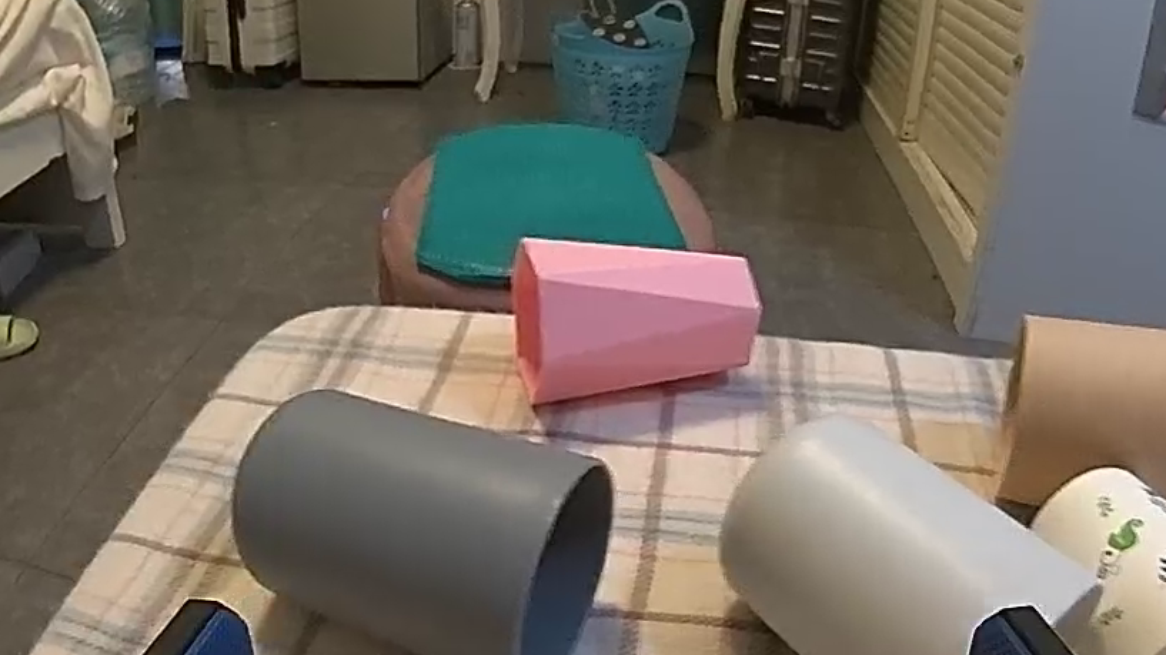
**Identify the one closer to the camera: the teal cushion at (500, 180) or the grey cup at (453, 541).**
the grey cup

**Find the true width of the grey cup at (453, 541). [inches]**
2.5 in

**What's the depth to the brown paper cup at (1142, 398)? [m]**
0.267 m

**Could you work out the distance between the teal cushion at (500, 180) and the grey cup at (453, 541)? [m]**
0.514 m

